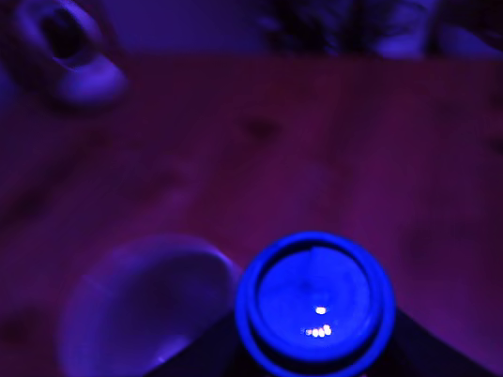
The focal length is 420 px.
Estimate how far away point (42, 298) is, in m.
0.32
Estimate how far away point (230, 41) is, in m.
1.04
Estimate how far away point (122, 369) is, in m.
0.20
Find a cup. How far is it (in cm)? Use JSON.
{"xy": [314, 309], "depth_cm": 8.7}
